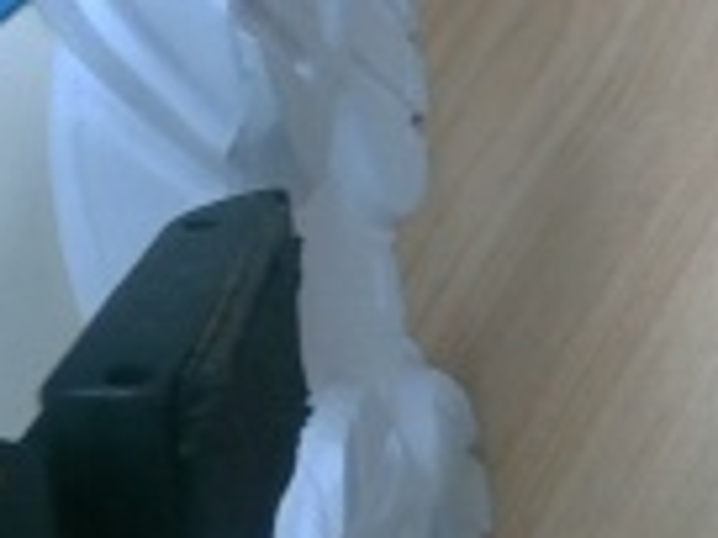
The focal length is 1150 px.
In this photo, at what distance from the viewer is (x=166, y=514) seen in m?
0.08

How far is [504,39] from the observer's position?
8.18 inches

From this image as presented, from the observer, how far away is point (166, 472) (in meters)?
0.08

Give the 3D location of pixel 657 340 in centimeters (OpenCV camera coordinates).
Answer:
(5.3, 1.3, 19.9)

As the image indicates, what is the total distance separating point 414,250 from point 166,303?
12.2cm

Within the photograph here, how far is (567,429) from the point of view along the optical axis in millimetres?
200

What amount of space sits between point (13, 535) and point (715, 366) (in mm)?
151

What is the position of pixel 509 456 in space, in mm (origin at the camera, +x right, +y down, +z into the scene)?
(27, 33, 202)

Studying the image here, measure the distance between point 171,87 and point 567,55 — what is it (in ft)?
0.33

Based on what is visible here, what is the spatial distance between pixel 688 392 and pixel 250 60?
0.11 meters

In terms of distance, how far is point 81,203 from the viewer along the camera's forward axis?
117 millimetres

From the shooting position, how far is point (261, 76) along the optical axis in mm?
126

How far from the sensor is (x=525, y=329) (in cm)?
20.3

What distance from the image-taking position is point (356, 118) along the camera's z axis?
0.15 metres

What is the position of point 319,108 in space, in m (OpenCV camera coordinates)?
(-0.004, -0.020, 0.142)

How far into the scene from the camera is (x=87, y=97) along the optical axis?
12.8 cm
